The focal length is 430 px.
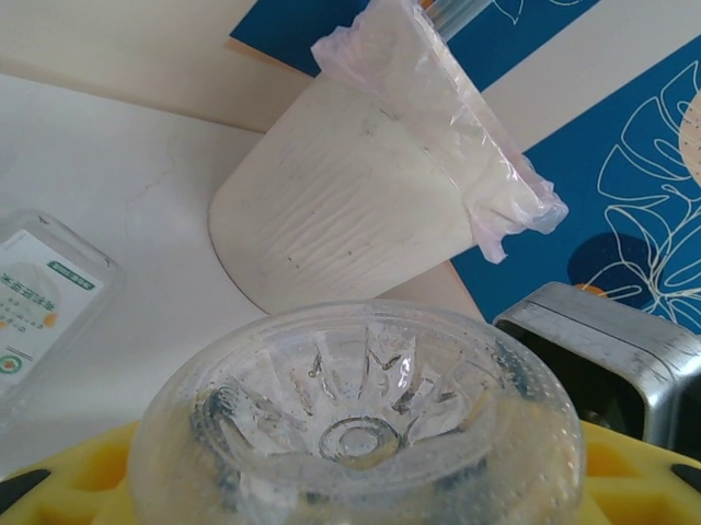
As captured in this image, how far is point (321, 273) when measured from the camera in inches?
17.40

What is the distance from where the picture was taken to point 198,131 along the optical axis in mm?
563

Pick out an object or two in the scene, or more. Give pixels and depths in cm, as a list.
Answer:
- bin (330,219): 40.0 cm
- grey metal block (613,350): 9.9 cm

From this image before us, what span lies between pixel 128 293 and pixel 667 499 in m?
0.388

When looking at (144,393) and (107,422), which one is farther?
(144,393)

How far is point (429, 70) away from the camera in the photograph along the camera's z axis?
1.052 ft

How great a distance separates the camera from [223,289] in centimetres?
45.5

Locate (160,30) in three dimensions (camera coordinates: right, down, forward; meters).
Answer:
(-0.193, -0.235, 0.432)

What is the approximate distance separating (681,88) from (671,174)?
0.103m

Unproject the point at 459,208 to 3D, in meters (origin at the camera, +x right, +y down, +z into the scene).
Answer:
(0.094, -0.047, 0.376)

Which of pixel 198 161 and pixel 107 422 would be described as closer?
pixel 107 422

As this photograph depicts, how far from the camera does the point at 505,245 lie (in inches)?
25.03

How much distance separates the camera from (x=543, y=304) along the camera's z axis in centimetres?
12.2

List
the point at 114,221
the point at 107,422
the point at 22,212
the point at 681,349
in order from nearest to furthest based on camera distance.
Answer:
the point at 681,349 → the point at 107,422 → the point at 22,212 → the point at 114,221

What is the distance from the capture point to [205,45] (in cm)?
47.8

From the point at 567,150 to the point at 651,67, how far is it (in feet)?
0.429

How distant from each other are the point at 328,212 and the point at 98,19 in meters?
0.275

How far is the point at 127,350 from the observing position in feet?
1.115
